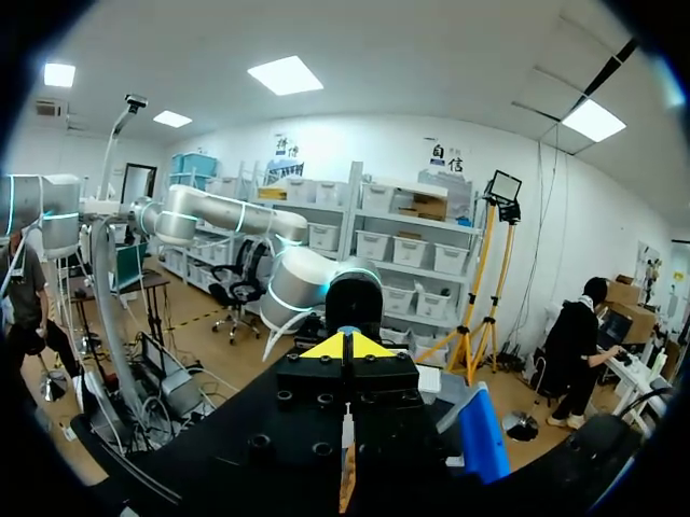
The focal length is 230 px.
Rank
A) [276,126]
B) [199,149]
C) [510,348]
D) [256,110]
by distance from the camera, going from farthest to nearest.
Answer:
[199,149]
[276,126]
[256,110]
[510,348]

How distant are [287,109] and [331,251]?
204.1cm

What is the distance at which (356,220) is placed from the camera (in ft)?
6.964

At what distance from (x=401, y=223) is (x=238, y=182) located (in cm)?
188.6

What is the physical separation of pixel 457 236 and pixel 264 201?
6.668 feet

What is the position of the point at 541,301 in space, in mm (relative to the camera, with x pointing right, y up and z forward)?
(2217, -570, 1877)

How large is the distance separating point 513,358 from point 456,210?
1.847 metres

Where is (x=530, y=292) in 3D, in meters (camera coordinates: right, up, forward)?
(2.039, -0.458, 1.926)

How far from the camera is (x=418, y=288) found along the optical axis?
5.949 feet

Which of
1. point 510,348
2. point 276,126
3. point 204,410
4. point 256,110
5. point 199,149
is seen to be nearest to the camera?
point 204,410

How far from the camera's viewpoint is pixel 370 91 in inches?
74.65

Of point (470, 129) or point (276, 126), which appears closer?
point (470, 129)

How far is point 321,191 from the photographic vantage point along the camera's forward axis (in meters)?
2.096

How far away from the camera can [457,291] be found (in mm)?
2150

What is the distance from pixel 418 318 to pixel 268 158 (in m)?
2.705

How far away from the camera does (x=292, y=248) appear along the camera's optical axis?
441 mm

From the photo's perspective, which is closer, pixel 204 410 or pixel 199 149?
pixel 204 410

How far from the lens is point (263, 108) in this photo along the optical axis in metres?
2.465

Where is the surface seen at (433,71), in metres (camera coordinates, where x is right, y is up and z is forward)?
(0.702, 1.499, 1.351)

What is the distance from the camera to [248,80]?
1.735m

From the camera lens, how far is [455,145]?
6.912ft

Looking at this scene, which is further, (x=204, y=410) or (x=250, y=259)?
(x=250, y=259)

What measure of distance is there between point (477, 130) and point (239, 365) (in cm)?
332.6
